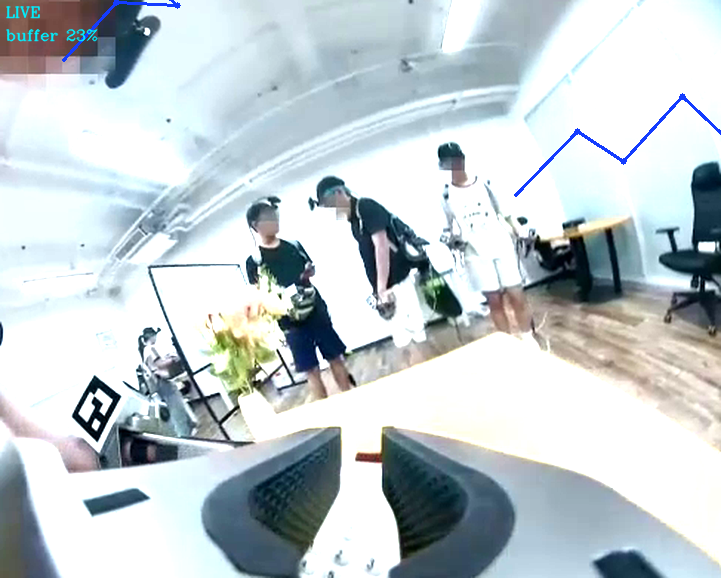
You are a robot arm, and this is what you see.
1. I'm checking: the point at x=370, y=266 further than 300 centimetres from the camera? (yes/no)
No
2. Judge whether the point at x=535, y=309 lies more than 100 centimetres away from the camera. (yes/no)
Yes
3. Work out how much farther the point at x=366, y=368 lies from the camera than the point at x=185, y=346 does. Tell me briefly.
Around 115 centimetres, I think.
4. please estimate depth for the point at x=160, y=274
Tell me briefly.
151 centimetres or so.
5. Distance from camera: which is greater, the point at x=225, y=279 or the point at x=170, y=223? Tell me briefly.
The point at x=170, y=223 is further.
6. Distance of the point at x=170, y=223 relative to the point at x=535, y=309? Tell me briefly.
Approximately 547 centimetres.
